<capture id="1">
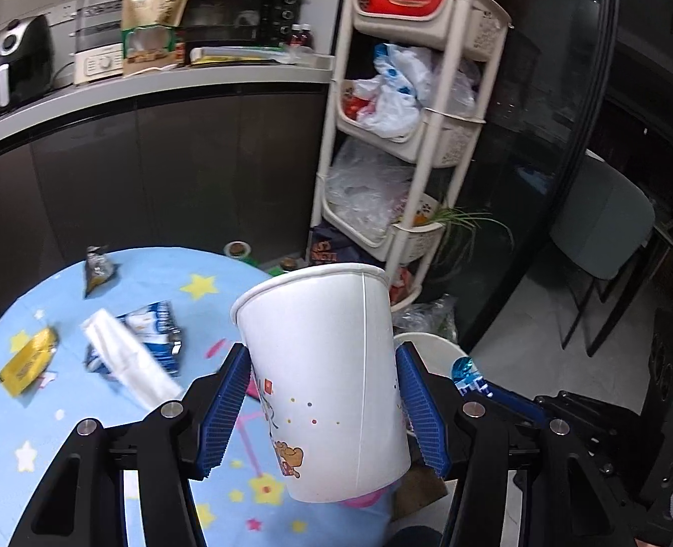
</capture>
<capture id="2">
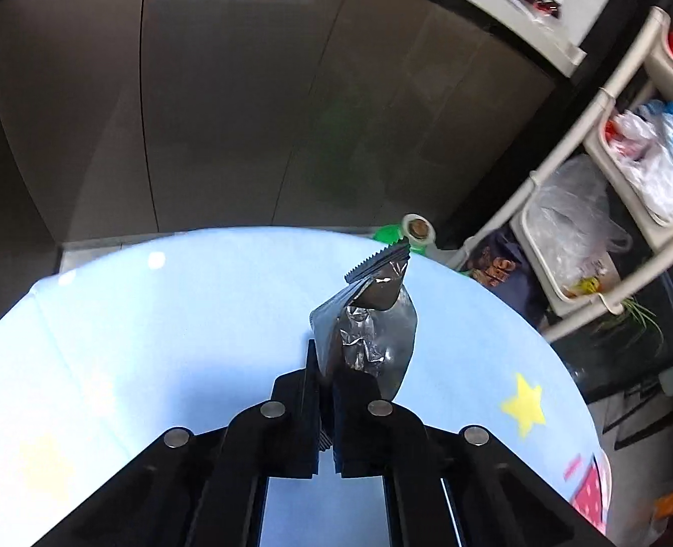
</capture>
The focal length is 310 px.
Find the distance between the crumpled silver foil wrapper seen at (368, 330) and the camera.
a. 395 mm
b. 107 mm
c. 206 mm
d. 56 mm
b
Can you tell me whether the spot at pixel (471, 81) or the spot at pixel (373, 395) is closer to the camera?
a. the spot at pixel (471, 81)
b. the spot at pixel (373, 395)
b
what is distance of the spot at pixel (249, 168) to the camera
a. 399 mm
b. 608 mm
b
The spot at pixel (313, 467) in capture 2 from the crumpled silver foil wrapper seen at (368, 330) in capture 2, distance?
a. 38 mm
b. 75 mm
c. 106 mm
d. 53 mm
d
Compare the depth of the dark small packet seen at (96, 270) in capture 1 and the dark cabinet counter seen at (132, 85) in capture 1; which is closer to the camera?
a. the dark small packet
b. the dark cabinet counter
a
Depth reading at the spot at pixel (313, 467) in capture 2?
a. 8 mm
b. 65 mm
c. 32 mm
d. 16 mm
b
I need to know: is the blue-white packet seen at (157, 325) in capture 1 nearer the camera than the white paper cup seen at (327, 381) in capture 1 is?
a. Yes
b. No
b
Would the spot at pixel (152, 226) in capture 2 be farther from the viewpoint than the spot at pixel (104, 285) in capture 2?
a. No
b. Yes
b
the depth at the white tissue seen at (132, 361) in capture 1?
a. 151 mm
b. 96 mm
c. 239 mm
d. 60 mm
c
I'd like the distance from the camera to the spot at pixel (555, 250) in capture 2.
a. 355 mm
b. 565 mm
b
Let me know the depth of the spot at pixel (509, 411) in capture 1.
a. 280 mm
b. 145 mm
b
